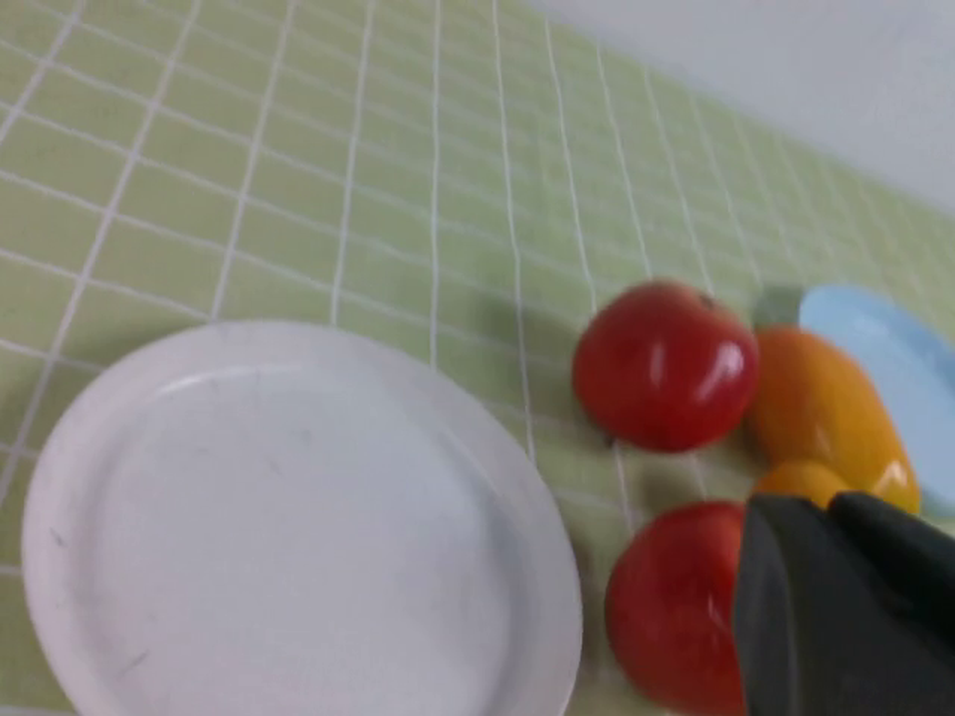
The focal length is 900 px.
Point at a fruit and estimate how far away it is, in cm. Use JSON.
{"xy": [664, 358], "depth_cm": 37.4}
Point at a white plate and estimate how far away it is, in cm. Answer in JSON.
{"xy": [284, 522], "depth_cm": 31.0}
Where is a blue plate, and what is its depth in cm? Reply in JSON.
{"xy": [906, 358], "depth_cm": 61.6}
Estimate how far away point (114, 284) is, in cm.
34.2
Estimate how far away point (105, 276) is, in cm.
34.2
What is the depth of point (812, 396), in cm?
43.7
